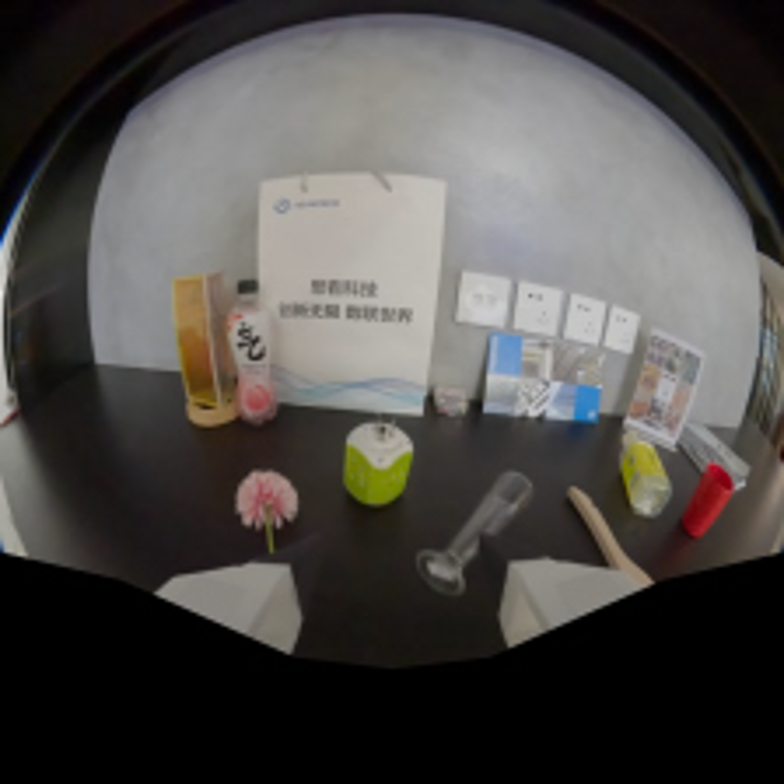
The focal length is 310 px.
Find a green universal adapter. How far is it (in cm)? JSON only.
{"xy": [376, 463], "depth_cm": 26.6}
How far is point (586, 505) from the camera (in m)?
0.282
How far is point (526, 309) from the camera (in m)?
0.468
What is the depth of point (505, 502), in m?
0.271
